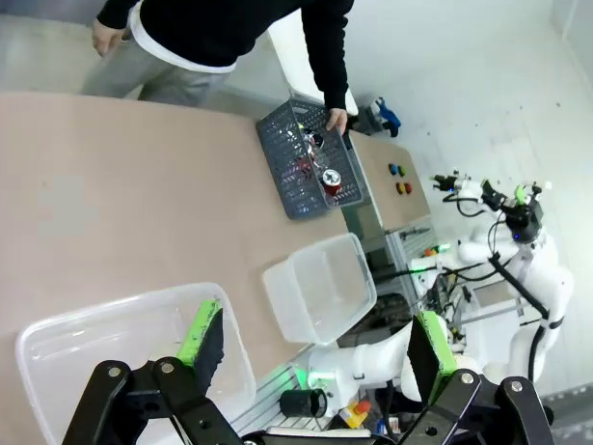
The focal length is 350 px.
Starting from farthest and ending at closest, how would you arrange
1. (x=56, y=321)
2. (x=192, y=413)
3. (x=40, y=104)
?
(x=40, y=104), (x=56, y=321), (x=192, y=413)

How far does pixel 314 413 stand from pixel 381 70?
3.598 m

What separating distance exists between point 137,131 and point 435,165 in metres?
3.953

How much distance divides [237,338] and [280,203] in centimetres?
39.0

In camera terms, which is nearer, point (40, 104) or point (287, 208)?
point (40, 104)

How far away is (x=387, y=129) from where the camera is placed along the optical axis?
13.751 feet

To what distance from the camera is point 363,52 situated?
3080 millimetres

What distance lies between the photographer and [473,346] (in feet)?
5.664

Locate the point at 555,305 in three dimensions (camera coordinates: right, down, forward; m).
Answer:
(0.592, 0.188, 0.627)

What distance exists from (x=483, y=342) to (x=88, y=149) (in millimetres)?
2000

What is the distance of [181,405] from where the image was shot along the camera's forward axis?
0.263 feet

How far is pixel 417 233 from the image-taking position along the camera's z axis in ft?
9.143

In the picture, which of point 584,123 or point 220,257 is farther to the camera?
point 584,123

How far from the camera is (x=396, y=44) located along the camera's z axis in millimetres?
3044

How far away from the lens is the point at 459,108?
3.704 meters

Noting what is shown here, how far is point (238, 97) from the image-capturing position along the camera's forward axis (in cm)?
231.6

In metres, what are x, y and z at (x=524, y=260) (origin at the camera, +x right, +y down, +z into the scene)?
(0.541, 0.088, 0.706)

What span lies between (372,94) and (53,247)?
4199mm

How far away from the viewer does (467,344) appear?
1.753 m

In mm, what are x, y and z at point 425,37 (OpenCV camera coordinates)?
(1274, -1838, 2967)

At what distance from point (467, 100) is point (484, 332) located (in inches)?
117.87

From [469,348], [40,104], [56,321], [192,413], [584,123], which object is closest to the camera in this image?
[192,413]

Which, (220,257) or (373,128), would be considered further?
(373,128)
